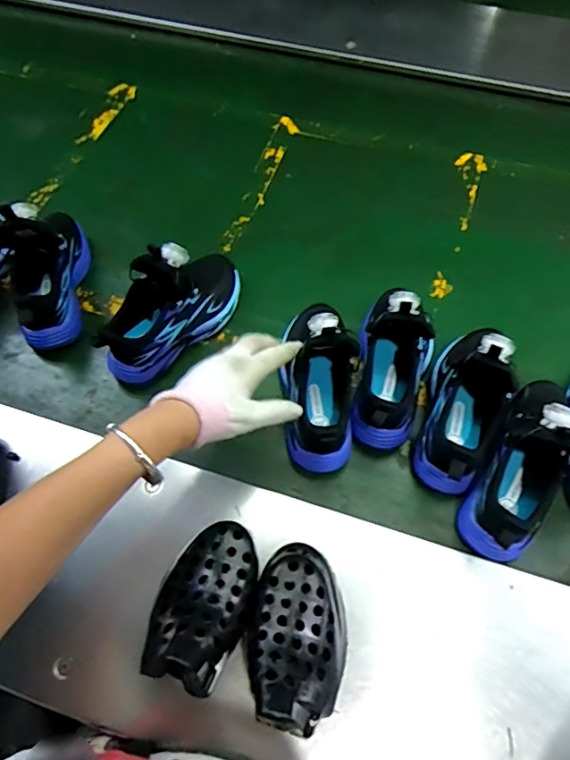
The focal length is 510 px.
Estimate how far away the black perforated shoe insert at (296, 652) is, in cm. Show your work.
Edges: (314, 548), (277, 729)
True size across the view: about 15.2 cm
Apparent size = sqrt((314 - 277)^2 + (729 - 548)^2) = 185 px
Depth = focal length * true size / apparent size = 510 * 15.2 / 185 = 41.9 cm
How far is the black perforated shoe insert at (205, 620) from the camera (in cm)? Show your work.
Edges: (237, 522), (171, 676)
True size across the view: about 13.8 cm
Apparent size = sqrt((237 - 171)^2 + (676 - 522)^2) = 168 px
Depth = focal length * true size / apparent size = 510 * 13.8 / 168 = 41.9 cm
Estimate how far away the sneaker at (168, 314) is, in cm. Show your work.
Edges: (184, 248), (121, 384)
True size across the view: about 17.4 cm
Apparent size = sqrt((184 - 121)^2 + (384 - 248)^2) = 150 px
Depth = focal length * true size / apparent size = 510 * 17.4 / 150 = 59.2 cm
